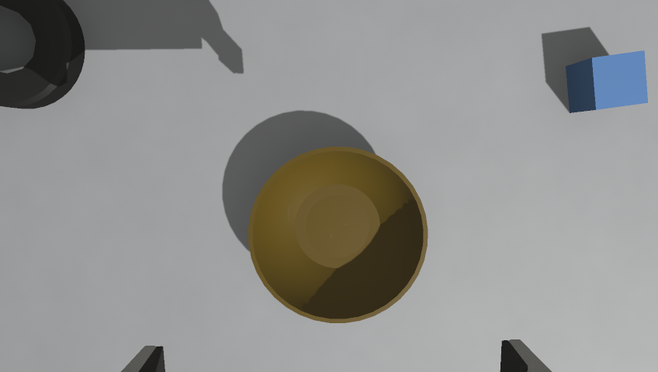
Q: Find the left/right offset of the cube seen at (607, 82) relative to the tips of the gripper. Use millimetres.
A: right: 180 millimetres
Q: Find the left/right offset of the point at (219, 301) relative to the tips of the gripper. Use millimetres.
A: left: 85 millimetres
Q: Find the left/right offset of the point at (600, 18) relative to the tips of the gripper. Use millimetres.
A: right: 193 millimetres
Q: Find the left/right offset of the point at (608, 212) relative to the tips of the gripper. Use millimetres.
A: right: 207 millimetres
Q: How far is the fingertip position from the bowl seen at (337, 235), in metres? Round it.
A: approximately 0.19 metres
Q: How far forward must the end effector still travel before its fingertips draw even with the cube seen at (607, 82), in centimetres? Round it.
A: approximately 17 centimetres
